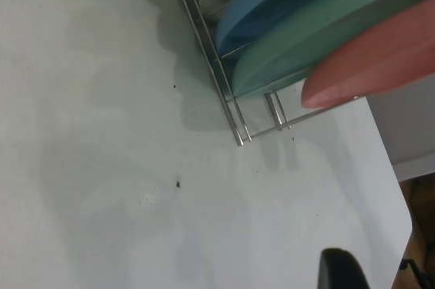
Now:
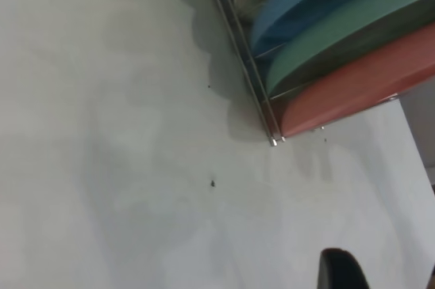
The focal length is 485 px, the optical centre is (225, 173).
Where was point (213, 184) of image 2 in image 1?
[178, 185]
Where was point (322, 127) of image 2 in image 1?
[289, 126]
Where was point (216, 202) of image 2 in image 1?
[182, 201]
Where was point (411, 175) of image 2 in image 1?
[378, 172]
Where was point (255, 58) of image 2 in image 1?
[221, 57]
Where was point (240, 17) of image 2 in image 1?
[206, 17]
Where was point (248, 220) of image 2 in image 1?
[216, 219]
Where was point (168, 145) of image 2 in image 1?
[133, 145]
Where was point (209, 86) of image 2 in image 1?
[174, 86]
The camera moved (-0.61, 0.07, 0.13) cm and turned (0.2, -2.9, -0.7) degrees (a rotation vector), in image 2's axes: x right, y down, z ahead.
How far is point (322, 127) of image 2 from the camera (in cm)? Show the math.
Match in image 1: (289, 126)
Lens distortion: small
Corrected for the turn = (289, 126) rotated by (-0.2, 2.9, 0.7) degrees = (315, 128)
Parallax in x = 315 - 322 = -7 px, too small to triangulate
Depth ≈ 48.5 cm
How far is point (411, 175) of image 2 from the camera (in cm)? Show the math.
Match in image 1: (378, 172)
Lens distortion: small
Corrected for the turn = (378, 172) rotated by (-0.2, 2.9, 0.7) degrees = (405, 176)
Parallax in x = 405 - 411 = -6 px, too small to triangulate
Depth ≈ 67.9 cm
